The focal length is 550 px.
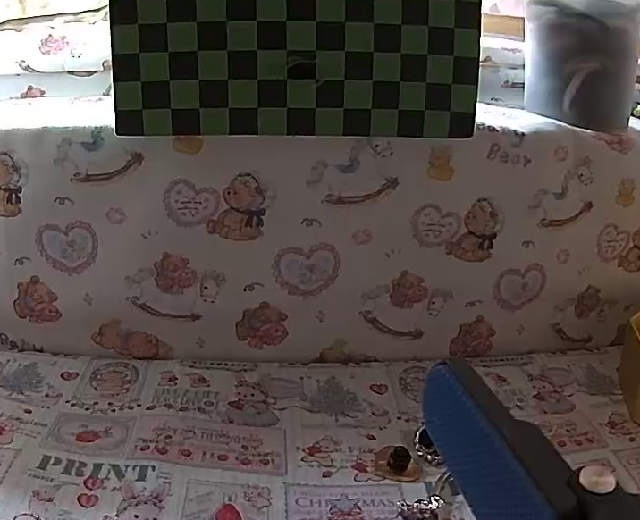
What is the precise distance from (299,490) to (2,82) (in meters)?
0.330

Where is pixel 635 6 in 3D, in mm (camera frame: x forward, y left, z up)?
(275, -207, 144)

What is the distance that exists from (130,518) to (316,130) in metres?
0.186

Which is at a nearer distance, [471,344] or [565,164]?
[565,164]

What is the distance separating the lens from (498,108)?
317 millimetres

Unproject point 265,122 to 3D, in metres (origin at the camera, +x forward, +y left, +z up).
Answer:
(0.241, 0.023, 0.061)

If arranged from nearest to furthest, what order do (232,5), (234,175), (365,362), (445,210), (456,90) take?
(232,5)
(456,90)
(234,175)
(445,210)
(365,362)

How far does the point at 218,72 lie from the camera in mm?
227

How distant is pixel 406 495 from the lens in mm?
230

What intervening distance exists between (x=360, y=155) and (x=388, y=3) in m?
0.080

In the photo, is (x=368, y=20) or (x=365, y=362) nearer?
(x=368, y=20)

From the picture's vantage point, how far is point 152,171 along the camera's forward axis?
264 millimetres

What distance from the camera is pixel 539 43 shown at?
1.012 feet

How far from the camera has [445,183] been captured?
28.5cm

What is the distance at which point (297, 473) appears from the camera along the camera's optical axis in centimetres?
23.7

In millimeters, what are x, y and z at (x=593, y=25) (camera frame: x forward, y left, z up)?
(279, -172, 130)

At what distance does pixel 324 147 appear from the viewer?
0.888 ft

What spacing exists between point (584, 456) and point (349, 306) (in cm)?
15.8

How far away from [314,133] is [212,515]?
172mm

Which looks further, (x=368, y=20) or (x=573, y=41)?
(x=573, y=41)

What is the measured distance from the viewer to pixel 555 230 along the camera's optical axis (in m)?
0.309

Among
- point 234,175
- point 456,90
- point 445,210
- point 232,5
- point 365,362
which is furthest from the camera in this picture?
point 365,362

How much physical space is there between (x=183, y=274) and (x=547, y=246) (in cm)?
21.3
